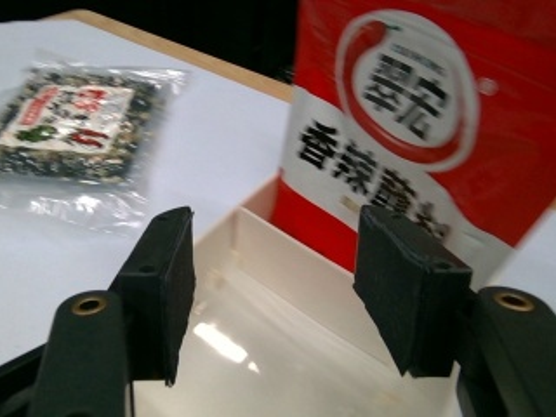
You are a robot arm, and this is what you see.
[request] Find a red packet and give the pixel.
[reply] 438,122
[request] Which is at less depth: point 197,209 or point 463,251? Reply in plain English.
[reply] Going with point 463,251.
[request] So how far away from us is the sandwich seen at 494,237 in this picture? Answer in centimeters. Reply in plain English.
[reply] This photo doesn't show any sandwich.
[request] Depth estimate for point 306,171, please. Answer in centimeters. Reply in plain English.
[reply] Approximately 24.2 cm.
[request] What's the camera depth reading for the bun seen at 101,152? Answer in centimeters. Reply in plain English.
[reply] I can't find the bun in this picture.
